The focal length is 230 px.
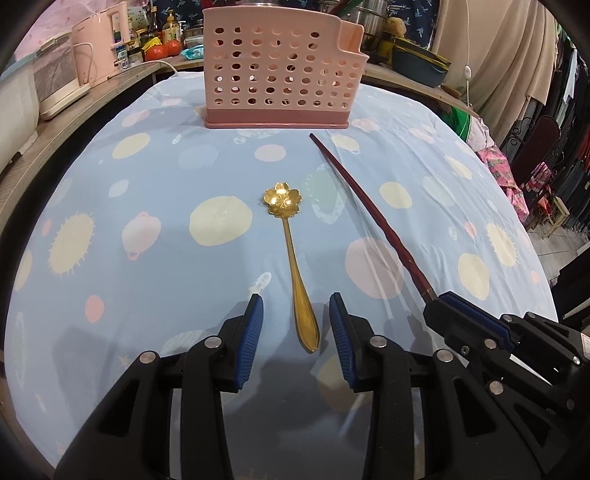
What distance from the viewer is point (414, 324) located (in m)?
0.129

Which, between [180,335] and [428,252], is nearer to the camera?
[180,335]

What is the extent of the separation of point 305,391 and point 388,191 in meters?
0.181

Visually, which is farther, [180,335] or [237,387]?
[180,335]

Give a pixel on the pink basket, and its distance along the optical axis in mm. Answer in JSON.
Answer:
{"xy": [277, 67], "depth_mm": 187}

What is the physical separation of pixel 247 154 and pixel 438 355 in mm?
214

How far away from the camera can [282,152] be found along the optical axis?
21.4 centimetres

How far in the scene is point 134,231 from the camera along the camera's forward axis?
14.2cm

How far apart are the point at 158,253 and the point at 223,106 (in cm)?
17.9

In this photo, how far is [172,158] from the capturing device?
0.194m

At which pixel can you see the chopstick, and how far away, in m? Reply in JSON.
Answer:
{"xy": [375, 213], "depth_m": 0.175}

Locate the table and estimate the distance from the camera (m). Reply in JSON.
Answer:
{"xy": [155, 177], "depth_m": 0.176}

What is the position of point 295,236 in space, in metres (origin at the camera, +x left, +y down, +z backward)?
(0.000, -0.002, -0.158)

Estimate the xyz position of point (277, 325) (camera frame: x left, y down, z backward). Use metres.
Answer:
(0.010, 0.049, -0.122)

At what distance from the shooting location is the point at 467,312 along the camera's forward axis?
95 millimetres

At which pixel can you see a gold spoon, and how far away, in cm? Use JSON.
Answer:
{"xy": [291, 255], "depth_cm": 14.9}

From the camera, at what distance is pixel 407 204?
7.62 inches

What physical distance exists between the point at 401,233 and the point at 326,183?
0.254 feet

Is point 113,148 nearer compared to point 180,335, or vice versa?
point 180,335

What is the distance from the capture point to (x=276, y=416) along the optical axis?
0.091m

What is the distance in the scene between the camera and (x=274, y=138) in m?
0.228
